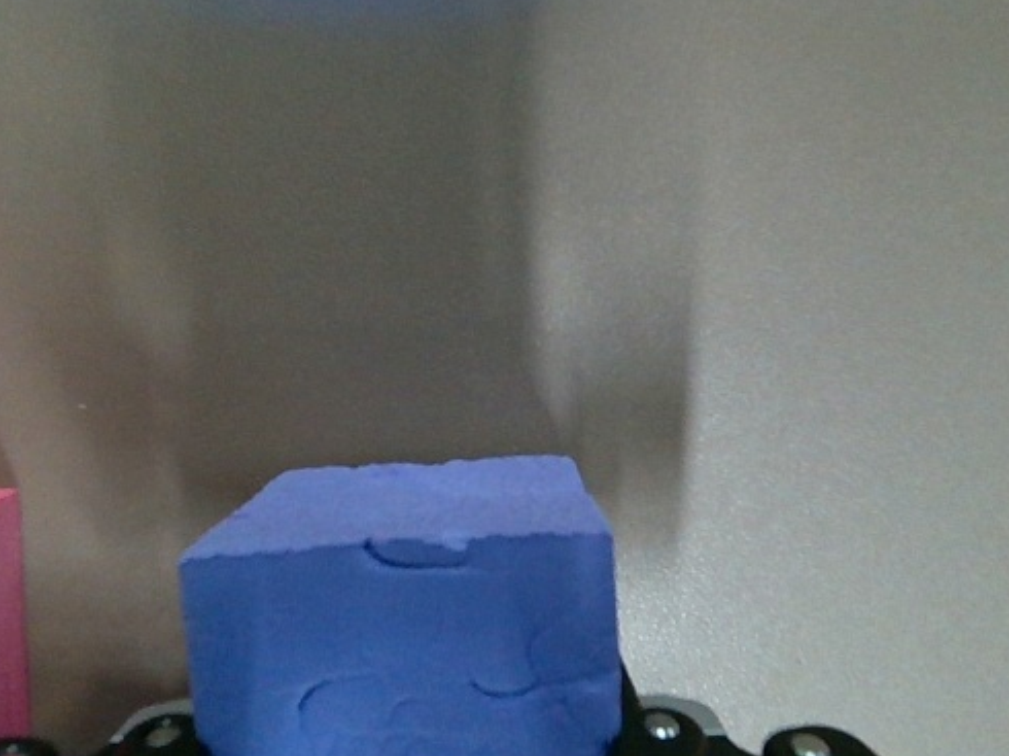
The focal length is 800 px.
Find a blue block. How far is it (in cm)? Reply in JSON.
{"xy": [402, 625], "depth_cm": 10.6}
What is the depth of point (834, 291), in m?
0.165
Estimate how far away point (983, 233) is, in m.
0.164
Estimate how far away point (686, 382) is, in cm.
16.8
